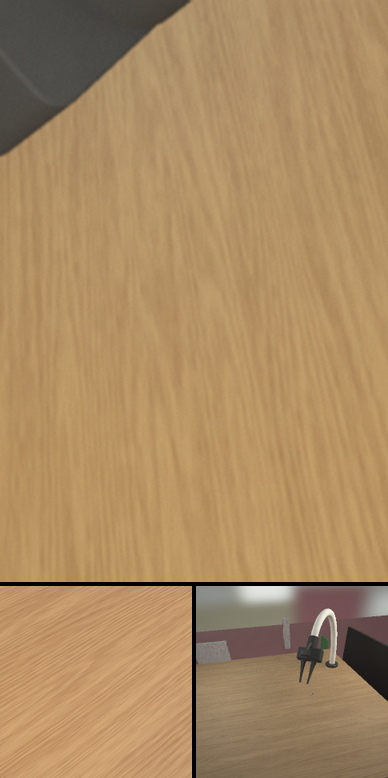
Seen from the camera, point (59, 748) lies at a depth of 0.246 meters.
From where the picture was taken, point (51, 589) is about 0.370 meters away.
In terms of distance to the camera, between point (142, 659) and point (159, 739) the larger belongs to point (142, 659).
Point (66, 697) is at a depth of 0.275 meters.
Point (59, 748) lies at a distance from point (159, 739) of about 0.078 meters.
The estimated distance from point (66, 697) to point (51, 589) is 0.159 meters.
